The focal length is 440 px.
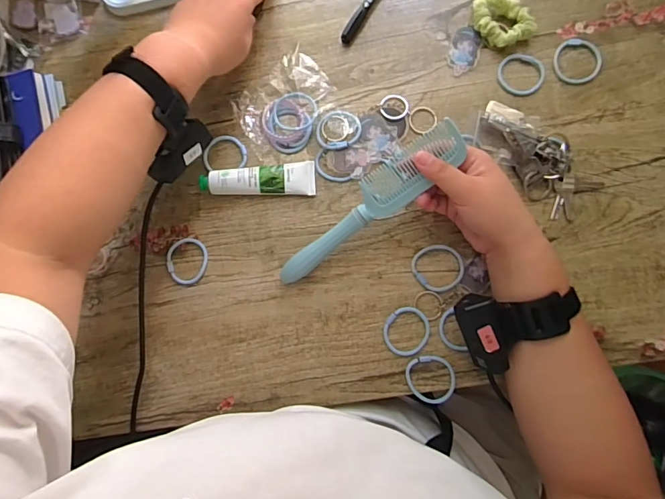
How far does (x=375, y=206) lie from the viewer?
0.430 metres

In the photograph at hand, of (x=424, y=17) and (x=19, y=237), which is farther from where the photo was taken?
(x=424, y=17)

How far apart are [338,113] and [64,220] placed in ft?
0.948

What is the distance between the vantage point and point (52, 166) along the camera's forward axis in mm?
314

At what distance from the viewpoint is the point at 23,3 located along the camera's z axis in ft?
1.742

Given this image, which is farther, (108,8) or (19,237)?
(108,8)

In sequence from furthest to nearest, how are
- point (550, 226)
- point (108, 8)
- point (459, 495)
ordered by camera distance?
point (108, 8)
point (550, 226)
point (459, 495)

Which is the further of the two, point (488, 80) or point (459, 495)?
point (488, 80)

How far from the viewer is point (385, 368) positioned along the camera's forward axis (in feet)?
1.484

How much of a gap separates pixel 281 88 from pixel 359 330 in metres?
0.280

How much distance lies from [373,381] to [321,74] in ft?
1.080

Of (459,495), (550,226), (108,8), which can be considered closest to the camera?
(459,495)

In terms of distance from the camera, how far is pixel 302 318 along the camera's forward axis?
46.5 centimetres

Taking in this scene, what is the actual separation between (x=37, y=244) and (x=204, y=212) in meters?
0.203

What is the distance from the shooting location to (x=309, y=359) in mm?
459

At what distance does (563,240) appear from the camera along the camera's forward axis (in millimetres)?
456

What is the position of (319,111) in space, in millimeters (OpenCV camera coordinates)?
(-14, -150, 482)

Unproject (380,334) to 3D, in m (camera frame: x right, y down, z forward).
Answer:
(0.049, 0.087, 0.457)

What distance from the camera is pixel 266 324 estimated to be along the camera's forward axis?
46.7 centimetres

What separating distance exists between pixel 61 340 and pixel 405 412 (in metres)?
0.331

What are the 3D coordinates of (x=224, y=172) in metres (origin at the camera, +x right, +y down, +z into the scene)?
(-0.114, -0.081, 0.468)

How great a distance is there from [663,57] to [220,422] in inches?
22.17

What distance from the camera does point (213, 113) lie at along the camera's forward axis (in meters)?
0.502
